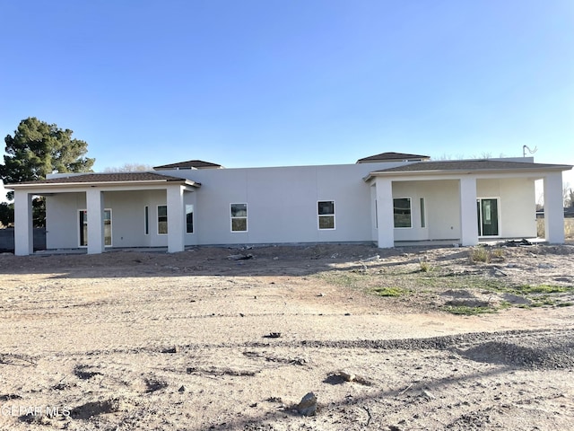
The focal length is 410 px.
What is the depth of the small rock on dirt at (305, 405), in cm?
377.3
